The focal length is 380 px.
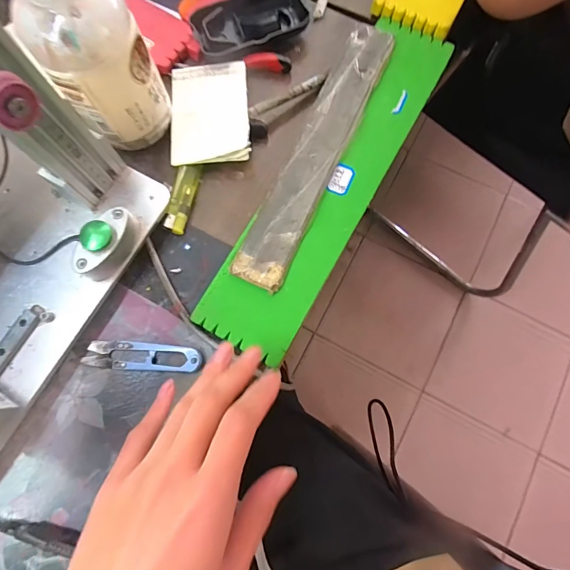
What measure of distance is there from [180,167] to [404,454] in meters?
0.862

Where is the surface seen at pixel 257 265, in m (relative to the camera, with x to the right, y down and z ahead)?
(-0.023, -0.016, 0.306)

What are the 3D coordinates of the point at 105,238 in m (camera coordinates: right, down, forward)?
(-0.134, -0.035, 0.279)

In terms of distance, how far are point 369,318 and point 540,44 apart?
2.226 ft

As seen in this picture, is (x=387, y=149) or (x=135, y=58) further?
(x=387, y=149)

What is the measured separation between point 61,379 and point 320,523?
27.6 centimetres

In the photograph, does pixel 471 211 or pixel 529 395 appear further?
pixel 471 211

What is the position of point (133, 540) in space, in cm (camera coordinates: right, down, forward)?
(-7.1, 11.9, 17.8)

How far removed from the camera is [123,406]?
30.0 cm

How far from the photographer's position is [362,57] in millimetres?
347

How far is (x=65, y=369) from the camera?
30.7cm

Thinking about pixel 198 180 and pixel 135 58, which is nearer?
pixel 135 58

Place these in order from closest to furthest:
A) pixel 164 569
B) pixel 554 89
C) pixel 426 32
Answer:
pixel 164 569 → pixel 426 32 → pixel 554 89

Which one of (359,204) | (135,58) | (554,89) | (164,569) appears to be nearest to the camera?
(164,569)

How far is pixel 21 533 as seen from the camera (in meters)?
0.268

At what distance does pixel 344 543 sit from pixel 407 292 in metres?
0.736

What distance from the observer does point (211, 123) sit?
13.34 inches

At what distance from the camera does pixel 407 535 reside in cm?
38.6

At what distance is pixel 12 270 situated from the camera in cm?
30.6

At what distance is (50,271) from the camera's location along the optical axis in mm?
305

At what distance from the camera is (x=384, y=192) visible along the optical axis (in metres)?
1.206

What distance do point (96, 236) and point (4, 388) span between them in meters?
0.134

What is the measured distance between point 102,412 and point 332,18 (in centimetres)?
43.1
